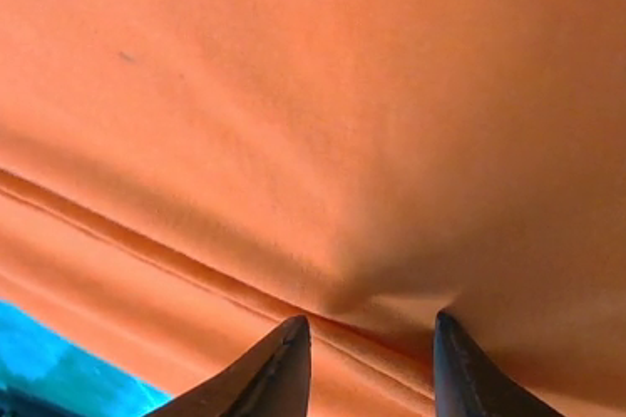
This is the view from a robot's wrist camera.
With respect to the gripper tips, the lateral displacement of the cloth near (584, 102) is 3 cm right.
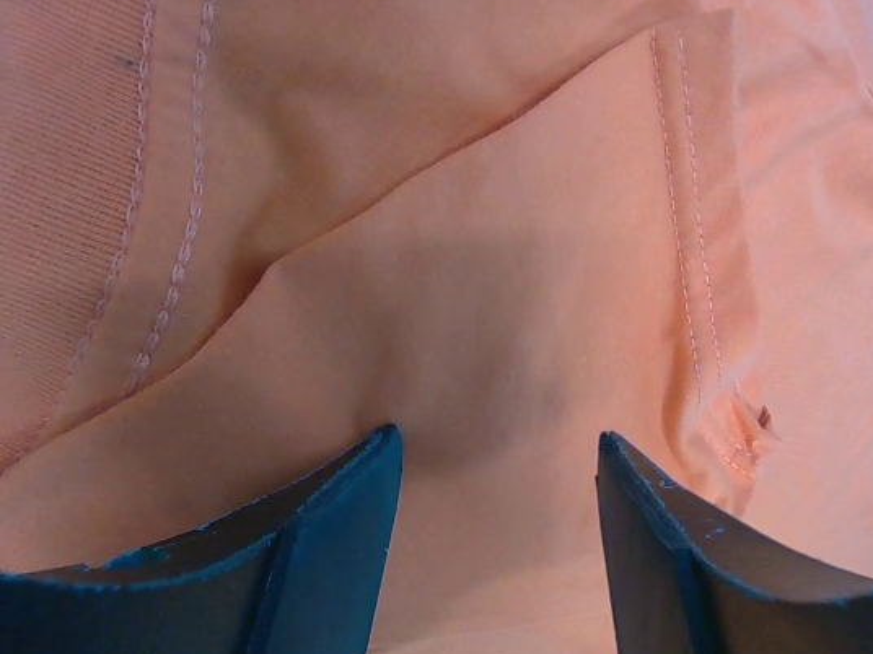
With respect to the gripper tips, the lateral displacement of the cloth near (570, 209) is 2 cm right.
